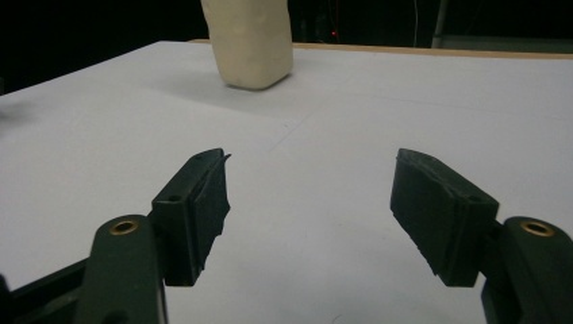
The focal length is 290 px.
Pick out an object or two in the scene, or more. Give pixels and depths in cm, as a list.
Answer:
- cup (249, 42): 32.1 cm

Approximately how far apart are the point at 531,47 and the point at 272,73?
4.868 ft

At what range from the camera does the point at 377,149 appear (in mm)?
235

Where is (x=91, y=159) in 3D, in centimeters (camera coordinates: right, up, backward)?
(-18.3, 0.2, -27.4)

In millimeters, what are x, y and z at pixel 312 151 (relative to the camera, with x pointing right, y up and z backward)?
(22, 8, -243)

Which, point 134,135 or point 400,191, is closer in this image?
point 400,191

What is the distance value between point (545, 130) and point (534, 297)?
24.3 centimetres

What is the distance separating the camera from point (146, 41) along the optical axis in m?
1.22

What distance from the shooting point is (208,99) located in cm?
36.2

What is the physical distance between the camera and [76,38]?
3.264ft

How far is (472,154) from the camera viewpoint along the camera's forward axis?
0.22m

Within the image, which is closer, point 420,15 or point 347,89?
point 347,89

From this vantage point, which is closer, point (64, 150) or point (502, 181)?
point (502, 181)

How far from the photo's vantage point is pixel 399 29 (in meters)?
1.59

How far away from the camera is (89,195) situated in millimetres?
231

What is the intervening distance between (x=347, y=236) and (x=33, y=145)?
0.35 meters

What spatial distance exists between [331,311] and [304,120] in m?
0.19

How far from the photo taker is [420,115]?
10.62 inches
